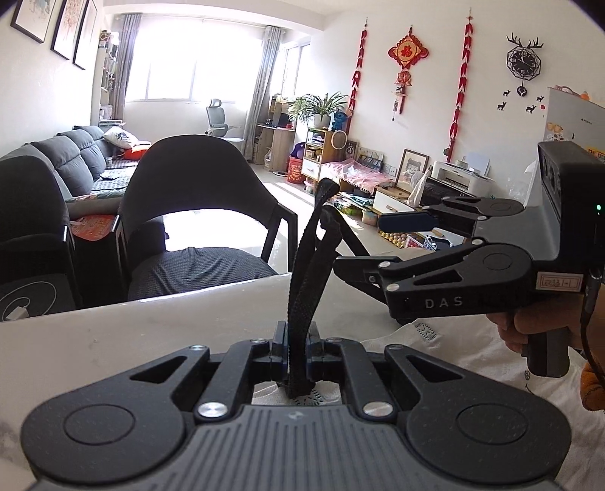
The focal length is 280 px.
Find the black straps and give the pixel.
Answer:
(303, 295)

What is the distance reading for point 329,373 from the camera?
4.05 inches

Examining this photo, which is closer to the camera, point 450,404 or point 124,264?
point 450,404

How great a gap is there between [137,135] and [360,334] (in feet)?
15.71

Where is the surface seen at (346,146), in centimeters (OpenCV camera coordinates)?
(59.6, -134.6, 308.4)

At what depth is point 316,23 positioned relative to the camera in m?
2.89

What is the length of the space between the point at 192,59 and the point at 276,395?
16.452 feet

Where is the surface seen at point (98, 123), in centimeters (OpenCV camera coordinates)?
(-248.3, -172.7, 257.6)

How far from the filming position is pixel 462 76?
167.0 centimetres

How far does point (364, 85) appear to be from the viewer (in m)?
2.66

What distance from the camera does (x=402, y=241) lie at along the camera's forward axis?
7.586 feet

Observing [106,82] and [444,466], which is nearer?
[444,466]

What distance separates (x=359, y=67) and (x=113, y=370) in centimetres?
352.5

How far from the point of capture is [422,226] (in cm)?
21.5

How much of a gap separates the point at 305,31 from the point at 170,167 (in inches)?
154.07

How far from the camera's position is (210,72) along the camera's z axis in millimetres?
3747

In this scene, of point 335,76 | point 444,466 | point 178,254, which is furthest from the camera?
point 335,76

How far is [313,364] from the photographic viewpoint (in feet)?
0.34
